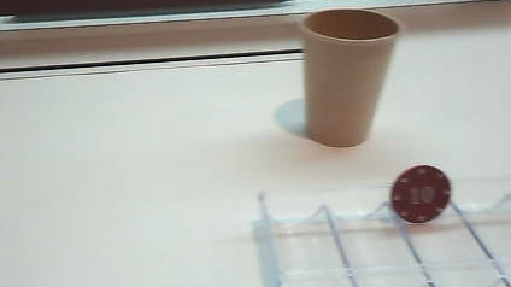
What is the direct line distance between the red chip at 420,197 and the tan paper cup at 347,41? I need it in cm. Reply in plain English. The red chip at 420,197 and the tan paper cup at 347,41 sit about 11.8 centimetres from each other.
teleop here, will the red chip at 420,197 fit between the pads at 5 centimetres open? Yes.
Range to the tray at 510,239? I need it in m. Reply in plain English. The tray at 510,239 sits 0.330 metres from the camera.
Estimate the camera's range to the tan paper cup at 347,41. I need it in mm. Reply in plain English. From the lens, the tan paper cup at 347,41 is about 382 millimetres away.
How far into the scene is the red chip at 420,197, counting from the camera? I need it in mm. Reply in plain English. Seen from the camera, the red chip at 420,197 lies at a depth of 337 millimetres.
